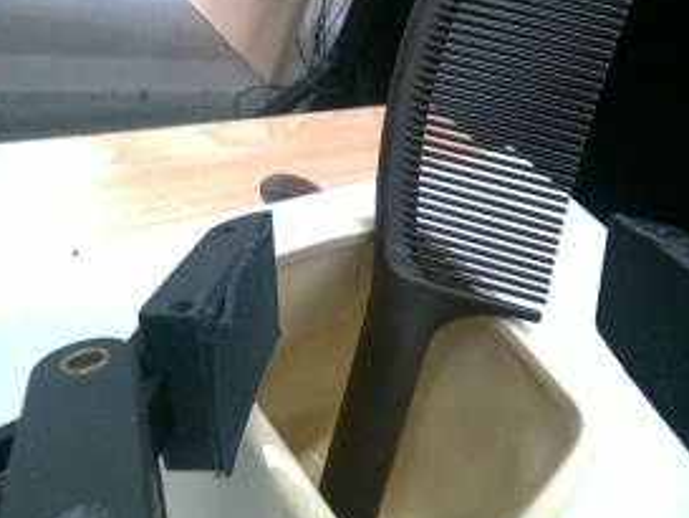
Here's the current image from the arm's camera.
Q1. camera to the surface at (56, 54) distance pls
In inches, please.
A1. approximately 61in

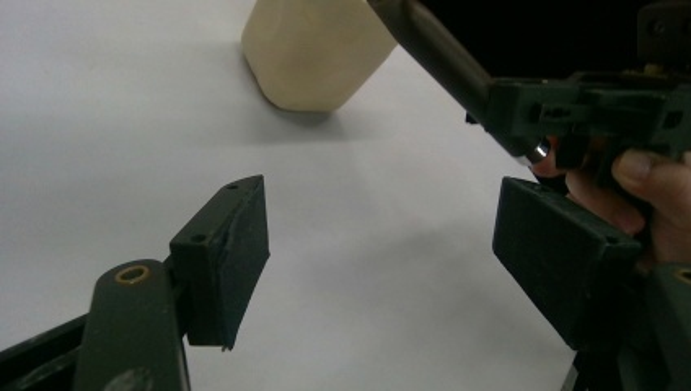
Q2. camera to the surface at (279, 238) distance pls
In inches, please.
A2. approximately 9in

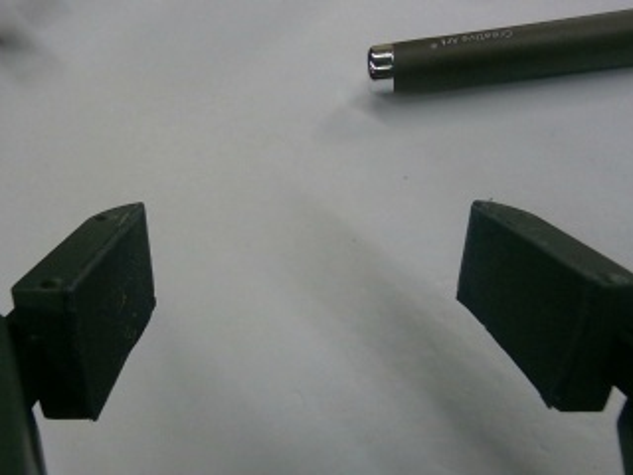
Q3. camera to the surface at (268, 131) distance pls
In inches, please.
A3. approximately 8in

